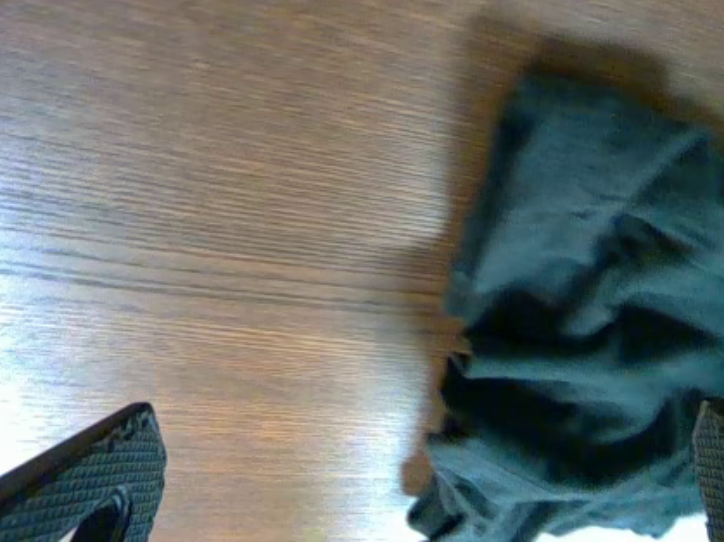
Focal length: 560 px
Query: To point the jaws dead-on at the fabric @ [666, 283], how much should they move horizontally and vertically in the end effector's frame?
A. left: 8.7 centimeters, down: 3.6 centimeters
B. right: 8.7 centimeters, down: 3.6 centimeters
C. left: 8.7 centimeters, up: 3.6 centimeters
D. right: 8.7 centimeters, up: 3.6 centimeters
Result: B. right: 8.7 centimeters, down: 3.6 centimeters
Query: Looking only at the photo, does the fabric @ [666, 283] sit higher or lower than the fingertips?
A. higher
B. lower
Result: A. higher
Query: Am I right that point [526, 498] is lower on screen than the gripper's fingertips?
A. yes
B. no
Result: A. yes
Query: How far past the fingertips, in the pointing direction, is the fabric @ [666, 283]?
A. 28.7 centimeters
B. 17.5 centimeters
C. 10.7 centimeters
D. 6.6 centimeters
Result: C. 10.7 centimeters
